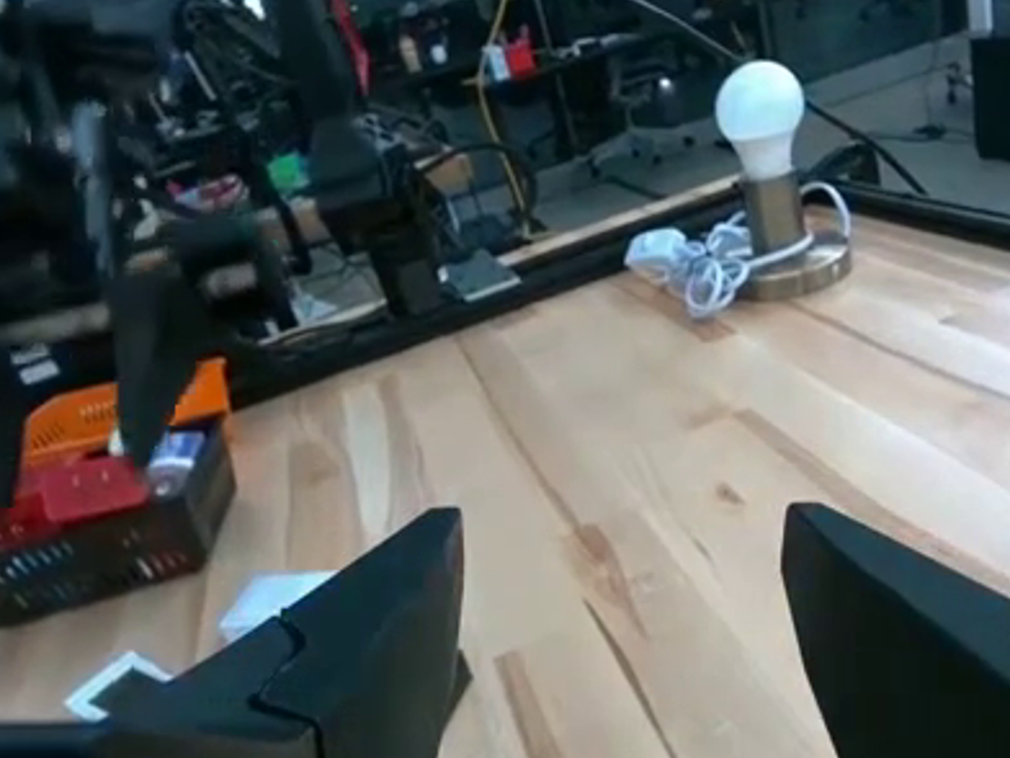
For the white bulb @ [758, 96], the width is 2 in.
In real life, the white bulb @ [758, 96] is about 3 in long.
